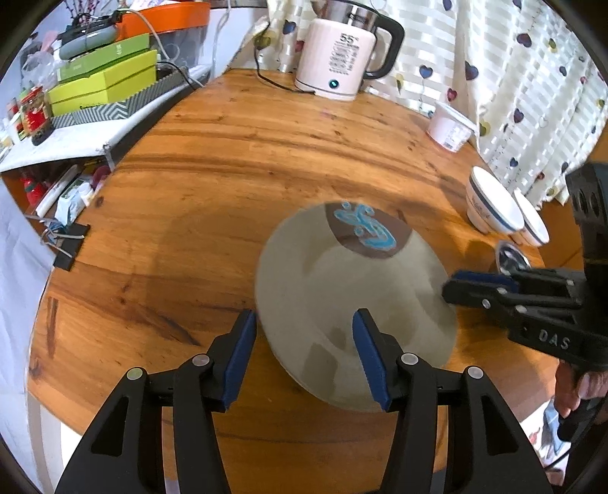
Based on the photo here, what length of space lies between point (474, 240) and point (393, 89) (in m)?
0.524

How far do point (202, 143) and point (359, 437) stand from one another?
328mm

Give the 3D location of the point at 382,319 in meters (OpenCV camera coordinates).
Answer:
(0.054, 0.043, 0.146)

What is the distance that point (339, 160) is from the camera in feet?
0.888

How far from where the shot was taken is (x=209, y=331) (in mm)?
140

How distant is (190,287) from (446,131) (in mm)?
541

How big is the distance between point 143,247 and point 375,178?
0.852 feet

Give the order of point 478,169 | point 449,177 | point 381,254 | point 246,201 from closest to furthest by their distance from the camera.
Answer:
point 381,254
point 246,201
point 478,169
point 449,177

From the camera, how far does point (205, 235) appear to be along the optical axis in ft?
0.581

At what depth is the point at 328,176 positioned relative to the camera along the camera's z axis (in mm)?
248

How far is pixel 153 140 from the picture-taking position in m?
0.233

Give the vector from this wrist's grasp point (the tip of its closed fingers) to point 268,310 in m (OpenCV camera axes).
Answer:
(-0.017, -0.006, -0.011)

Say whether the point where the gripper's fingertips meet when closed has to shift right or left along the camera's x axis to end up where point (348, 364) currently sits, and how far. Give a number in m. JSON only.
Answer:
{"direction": "right", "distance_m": 0.026}

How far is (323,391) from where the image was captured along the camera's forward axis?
105mm

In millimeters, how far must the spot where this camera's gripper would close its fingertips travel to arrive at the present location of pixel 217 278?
70

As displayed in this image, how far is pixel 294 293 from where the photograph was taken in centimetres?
13.1

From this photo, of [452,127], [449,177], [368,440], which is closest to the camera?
[368,440]

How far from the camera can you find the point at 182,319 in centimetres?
13.9

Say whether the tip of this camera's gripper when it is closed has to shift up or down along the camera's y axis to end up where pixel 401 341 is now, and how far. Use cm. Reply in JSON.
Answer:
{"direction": "down", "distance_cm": 2.3}

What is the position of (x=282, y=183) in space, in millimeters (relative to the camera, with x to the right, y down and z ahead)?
(-20, -71, 226)

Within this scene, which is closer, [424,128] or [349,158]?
[349,158]

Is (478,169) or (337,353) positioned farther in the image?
(478,169)

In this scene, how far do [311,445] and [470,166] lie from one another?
592 millimetres

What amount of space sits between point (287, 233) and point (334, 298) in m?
0.051

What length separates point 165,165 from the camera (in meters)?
0.212

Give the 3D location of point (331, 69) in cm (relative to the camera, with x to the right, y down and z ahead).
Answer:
(5.8, -36.7, 35.3)

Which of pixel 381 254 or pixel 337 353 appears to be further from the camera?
pixel 381 254
